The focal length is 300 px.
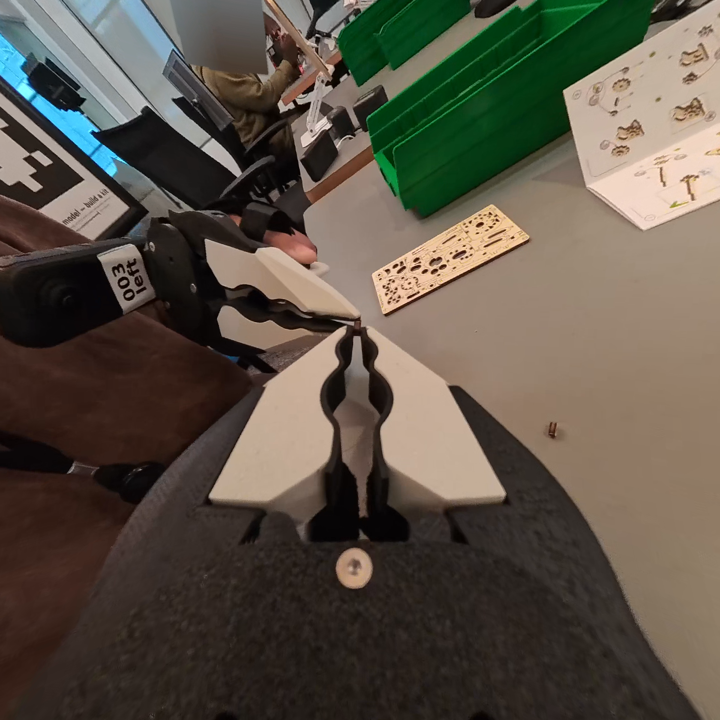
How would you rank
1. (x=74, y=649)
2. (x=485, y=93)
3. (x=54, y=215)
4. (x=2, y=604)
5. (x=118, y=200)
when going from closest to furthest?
(x=74, y=649)
(x=2, y=604)
(x=485, y=93)
(x=54, y=215)
(x=118, y=200)

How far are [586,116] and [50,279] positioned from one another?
0.433 m

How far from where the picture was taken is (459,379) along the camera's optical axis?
25.5 centimetres

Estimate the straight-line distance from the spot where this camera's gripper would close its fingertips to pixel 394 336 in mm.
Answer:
176

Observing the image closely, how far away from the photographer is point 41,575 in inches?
6.85

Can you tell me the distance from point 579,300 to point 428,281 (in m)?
0.147

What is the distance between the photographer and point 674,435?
0.550 feet

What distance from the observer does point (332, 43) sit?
160.0cm

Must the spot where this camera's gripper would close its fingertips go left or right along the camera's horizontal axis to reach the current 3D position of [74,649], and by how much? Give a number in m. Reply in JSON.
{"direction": "left", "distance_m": 0.041}

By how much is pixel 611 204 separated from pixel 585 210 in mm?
19

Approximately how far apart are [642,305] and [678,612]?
181 mm

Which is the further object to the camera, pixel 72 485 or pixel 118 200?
pixel 118 200

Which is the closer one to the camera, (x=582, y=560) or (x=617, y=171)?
(x=582, y=560)

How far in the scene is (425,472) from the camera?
0.069 m

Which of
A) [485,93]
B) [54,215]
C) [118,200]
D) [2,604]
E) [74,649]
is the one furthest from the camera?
[118,200]

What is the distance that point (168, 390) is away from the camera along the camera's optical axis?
276 mm

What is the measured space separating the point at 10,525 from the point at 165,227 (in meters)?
0.197

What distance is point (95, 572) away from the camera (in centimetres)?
19.0

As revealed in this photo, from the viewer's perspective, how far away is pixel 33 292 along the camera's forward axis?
14.7 centimetres

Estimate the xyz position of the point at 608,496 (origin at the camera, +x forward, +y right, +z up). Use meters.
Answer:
(0.167, 0.137, -0.075)

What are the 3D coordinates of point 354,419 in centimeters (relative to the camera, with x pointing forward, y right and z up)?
(28.9, -0.6, -5.6)

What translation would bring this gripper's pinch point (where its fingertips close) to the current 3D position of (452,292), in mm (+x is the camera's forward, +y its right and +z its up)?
(164, 98, 55)

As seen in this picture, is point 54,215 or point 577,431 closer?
point 577,431

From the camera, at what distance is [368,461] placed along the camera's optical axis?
255mm

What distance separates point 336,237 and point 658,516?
0.522 meters

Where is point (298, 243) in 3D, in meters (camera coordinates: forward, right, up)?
(0.196, -0.040, 0.075)

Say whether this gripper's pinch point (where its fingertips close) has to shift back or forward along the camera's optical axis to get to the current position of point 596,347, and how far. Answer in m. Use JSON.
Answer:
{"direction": "forward", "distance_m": 0.063}
